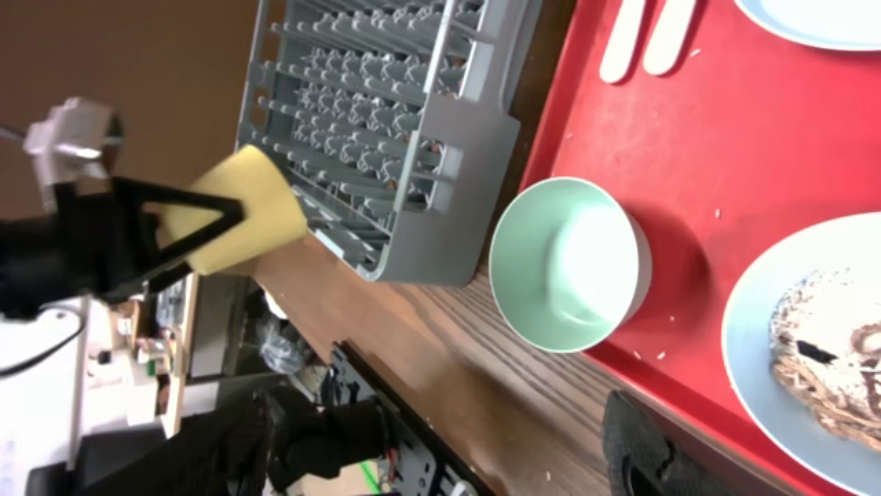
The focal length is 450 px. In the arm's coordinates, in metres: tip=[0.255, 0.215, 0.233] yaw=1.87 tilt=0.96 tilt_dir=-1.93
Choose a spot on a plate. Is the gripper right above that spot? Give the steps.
Plate: pixel (840, 243)
Where the gripper would land: (726, 343)
Error right in the picture ≈ 0.044 m
Error up in the picture ≈ 0.049 m
Picture right, in the arm's axes = (cos(yaw), sin(yaw)) = (cos(1.87), sin(1.87)) = (-0.295, 0.956)
Picture up, in the arm's axes = (-sin(yaw), cos(yaw)) = (-0.956, -0.295)
Move = error right · picture right + error up · picture up = 0.044 · (-0.295, 0.956) + 0.049 · (-0.956, -0.295) = (-0.060, 0.028) m
New position = tip + move = (0.255, 0.215) + (-0.060, 0.028) = (0.195, 0.243) m
Length of the move = √((-0.060)² + 0.028²) = 0.066 m
Lined up (within 0.02 m)? 0.066 ≥ 0.02, so no
